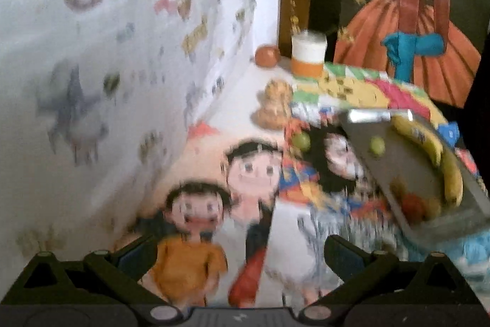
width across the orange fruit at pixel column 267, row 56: 6.3 centimeters
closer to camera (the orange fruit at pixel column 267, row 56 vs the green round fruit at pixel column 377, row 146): The green round fruit
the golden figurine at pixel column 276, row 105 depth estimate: 38.6 centimeters
